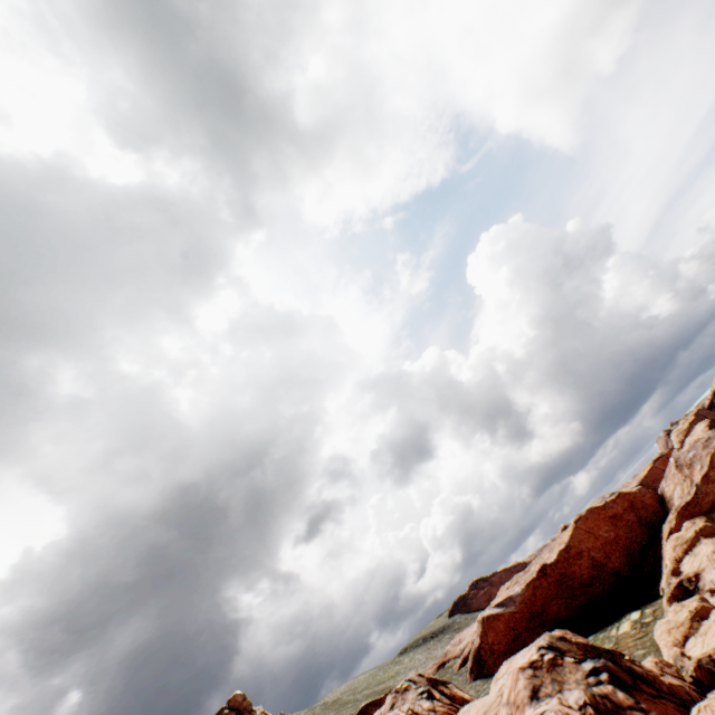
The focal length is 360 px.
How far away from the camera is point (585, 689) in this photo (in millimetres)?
18312

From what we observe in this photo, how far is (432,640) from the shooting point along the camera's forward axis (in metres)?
77.5

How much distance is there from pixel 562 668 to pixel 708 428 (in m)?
67.2

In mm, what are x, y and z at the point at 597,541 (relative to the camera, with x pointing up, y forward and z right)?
(-26603, 51750, 34689)

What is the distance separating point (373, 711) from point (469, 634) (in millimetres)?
20930

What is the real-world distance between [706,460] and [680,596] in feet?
66.0

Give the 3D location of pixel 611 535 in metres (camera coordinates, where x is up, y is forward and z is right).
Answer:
(-26.23, 52.62, 37.41)

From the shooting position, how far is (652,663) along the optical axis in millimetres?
22609

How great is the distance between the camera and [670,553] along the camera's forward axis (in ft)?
120

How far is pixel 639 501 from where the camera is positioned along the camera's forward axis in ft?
196

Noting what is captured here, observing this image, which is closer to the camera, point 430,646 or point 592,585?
point 592,585

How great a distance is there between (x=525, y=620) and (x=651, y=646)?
20107 mm

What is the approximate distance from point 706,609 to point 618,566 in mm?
26920

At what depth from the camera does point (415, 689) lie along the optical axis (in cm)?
3806

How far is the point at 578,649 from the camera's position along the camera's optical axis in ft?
76.5

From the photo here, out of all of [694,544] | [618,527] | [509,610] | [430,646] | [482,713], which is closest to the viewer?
[482,713]

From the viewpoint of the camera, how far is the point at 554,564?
5025 cm

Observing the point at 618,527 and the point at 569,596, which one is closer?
the point at 569,596

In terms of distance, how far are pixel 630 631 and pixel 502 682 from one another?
14.7 metres

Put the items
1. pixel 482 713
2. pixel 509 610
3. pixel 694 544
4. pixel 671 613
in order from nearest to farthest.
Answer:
pixel 671 613 < pixel 482 713 < pixel 694 544 < pixel 509 610

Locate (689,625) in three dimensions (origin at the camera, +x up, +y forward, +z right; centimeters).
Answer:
(-1989, 2658, 2471)

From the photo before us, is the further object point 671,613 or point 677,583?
point 677,583

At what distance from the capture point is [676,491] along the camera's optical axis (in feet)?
176
